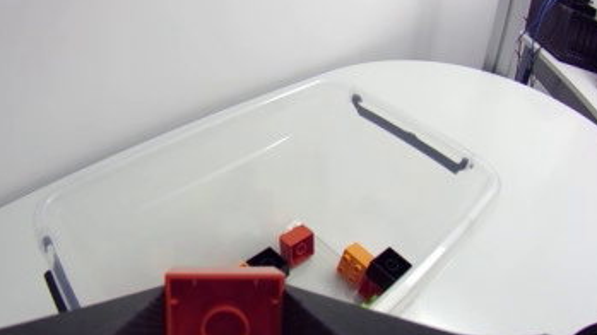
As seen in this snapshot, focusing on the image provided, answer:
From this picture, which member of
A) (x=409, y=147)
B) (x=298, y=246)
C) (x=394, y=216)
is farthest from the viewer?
(x=298, y=246)

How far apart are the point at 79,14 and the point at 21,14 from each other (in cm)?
7.5

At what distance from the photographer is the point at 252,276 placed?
97 mm

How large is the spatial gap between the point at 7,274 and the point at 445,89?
826 mm

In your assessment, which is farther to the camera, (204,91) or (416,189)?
(204,91)

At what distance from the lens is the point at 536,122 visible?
72.1 centimetres

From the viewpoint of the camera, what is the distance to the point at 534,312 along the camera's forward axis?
0.37m

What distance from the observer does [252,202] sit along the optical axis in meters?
0.34

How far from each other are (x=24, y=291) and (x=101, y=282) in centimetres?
17.1

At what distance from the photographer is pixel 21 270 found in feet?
1.15

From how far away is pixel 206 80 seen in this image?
1.957 ft

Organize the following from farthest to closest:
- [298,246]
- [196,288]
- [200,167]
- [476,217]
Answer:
[298,246], [200,167], [476,217], [196,288]

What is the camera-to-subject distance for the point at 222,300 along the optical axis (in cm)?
9.5

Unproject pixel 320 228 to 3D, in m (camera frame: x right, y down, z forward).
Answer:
(0.025, 0.066, 0.425)

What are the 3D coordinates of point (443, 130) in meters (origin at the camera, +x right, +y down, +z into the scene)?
(0.255, -0.065, 0.643)

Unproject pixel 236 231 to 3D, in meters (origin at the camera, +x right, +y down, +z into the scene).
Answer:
(-0.056, 0.059, 0.348)

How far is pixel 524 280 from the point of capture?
0.40m

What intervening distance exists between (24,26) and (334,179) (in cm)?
39.6

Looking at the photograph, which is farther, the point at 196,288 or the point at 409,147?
the point at 409,147

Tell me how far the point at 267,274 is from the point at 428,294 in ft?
1.12

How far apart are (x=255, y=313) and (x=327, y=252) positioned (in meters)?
0.33

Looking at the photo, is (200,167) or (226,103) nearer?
(200,167)

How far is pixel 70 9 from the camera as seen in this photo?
0.38 meters
